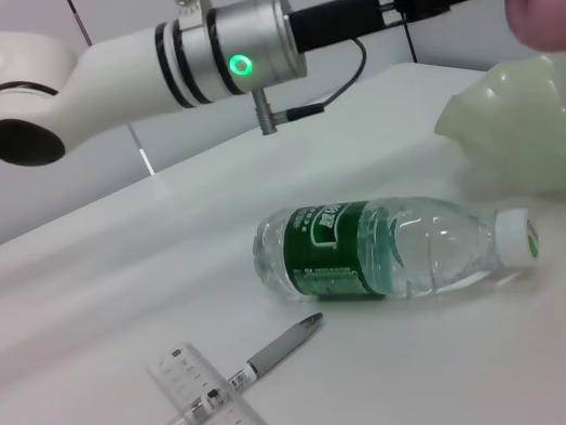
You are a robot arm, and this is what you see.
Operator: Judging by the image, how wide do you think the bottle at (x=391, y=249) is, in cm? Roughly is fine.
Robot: 6 cm
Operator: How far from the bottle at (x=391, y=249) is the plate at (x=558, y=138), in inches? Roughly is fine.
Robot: 9 in
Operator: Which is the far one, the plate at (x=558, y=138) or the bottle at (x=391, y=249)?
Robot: the plate
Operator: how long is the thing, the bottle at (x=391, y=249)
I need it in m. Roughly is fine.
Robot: 0.18 m
